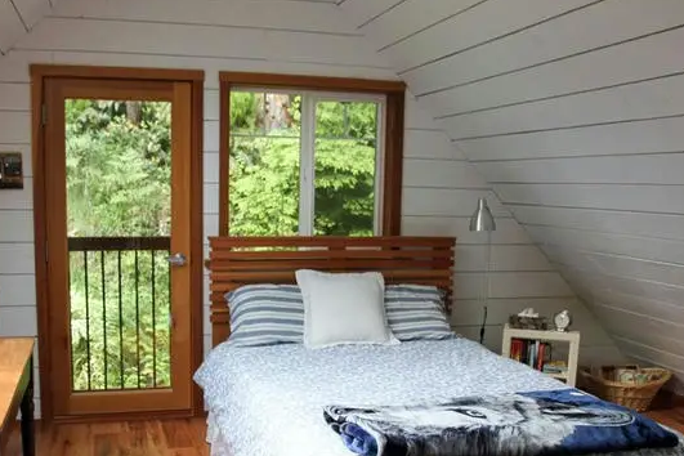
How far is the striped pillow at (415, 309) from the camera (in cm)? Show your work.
Edge pixels: (385, 315), (448, 315)
True size ≈ 32.3 cm
Size in pixels = 448 - 385 = 63 px
Focal length ≈ 750 px
Depth = focal length × true size / size in pixels = 750 × 32.3 / 63 = 384.5 cm
